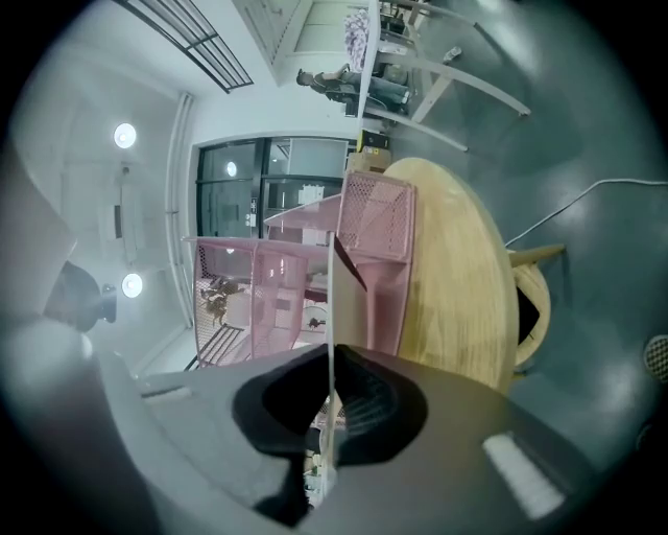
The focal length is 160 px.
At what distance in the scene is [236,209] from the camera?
3.279m

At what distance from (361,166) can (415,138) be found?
1035 mm

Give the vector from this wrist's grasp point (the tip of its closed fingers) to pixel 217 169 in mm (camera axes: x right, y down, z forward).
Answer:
(-2902, -2500, 2873)

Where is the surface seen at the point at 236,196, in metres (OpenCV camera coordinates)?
(-2.345, -1.704, 3.190)

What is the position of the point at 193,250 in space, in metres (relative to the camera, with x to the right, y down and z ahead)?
(-3.599, -0.477, 3.199)

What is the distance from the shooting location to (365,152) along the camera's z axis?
211.7 centimetres

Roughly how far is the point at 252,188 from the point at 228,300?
11.973 feet

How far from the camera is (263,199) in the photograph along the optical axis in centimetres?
313.5

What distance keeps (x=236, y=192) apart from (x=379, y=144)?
3236mm

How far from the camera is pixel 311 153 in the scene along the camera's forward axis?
2.869m

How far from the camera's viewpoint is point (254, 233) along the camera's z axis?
3.282 m

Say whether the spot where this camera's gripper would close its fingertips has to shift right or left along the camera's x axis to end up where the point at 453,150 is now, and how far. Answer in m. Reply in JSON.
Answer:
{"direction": "right", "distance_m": 0.861}

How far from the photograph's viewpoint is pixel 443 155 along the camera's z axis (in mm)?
950

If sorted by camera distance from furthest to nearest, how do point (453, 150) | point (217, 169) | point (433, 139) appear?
point (217, 169)
point (433, 139)
point (453, 150)

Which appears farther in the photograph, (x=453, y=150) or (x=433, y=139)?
(x=433, y=139)

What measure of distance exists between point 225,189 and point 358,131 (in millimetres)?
3252

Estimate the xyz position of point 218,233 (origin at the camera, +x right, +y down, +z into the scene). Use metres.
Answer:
(-2.985, -0.907, 3.449)

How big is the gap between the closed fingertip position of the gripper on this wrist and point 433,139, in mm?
1770

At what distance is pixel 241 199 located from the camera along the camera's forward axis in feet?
10.513

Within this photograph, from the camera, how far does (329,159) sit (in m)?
2.913

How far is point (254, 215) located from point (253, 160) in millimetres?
1325

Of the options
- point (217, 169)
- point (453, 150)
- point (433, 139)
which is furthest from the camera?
point (217, 169)

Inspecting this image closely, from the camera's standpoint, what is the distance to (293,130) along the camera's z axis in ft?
8.136

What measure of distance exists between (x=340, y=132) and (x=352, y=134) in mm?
229
